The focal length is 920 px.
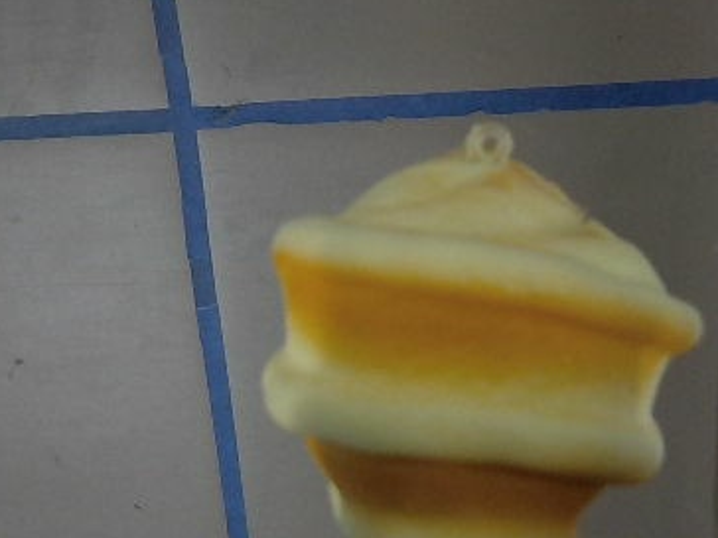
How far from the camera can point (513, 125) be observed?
14.21 inches

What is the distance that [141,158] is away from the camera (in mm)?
388

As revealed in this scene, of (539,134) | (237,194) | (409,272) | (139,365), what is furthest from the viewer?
(139,365)

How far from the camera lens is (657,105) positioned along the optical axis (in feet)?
1.148

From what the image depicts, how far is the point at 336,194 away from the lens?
382 millimetres

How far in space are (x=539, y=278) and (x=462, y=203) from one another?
14 mm

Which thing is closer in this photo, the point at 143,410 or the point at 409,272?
the point at 409,272

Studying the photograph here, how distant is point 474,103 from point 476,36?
0.027 m

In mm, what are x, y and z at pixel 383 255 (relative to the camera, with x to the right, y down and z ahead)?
(3, -2, 109)

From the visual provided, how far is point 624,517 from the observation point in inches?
16.51

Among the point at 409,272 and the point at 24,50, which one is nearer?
the point at 409,272

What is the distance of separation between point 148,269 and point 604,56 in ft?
0.698

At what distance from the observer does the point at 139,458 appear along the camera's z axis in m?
0.444

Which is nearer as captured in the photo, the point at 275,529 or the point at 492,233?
the point at 492,233

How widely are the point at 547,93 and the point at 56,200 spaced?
21.4 cm

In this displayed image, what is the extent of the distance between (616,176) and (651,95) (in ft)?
0.114

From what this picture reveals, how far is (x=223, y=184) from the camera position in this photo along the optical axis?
1.272 ft

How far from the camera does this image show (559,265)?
0.110 m

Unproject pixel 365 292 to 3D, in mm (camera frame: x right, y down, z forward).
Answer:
(1, 3, 109)

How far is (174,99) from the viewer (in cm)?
37.7

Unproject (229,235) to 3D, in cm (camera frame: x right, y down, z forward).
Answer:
(-5.5, -1.5, 39.6)

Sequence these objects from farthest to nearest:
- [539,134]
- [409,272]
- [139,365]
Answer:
[139,365], [539,134], [409,272]

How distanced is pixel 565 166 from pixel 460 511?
27.0 cm
